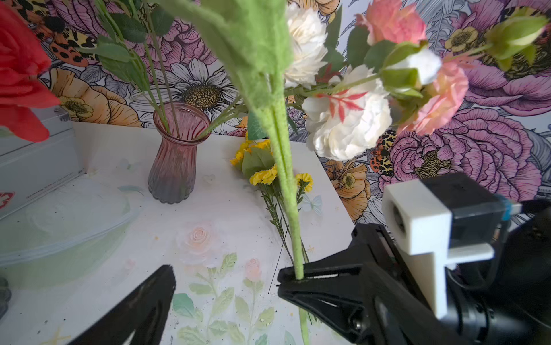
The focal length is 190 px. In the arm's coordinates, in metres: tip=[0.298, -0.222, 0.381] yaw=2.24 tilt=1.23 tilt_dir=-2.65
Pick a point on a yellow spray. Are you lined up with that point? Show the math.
Yellow spray: pixel (263, 176)
Going straight down, the gripper lands at: (177, 329)
Error right in the picture ~ 0.125 m
Error up in the picture ~ 0.316 m
Picture right, in the arm's axes = (cos(yaw), sin(yaw)) = (cos(2.24), sin(2.24)) = (-0.620, 0.784)
Picture up, in the arm's axes = (-sin(yaw), cos(yaw)) = (-0.784, -0.620)
Move = error right * picture right + error up * picture up = 0.125 * (-0.620, 0.784) + 0.316 * (-0.784, -0.620) = (-0.325, -0.098) m
Goal = tip + move = (0.298, -0.222) + (-0.325, -0.098) = (-0.027, -0.320) m
Distance to move = sqrt((-0.325)**2 + (-0.098)**2) = 0.339 m
Lined up (within 0.02 m)? 0.339 >= 0.02, so no
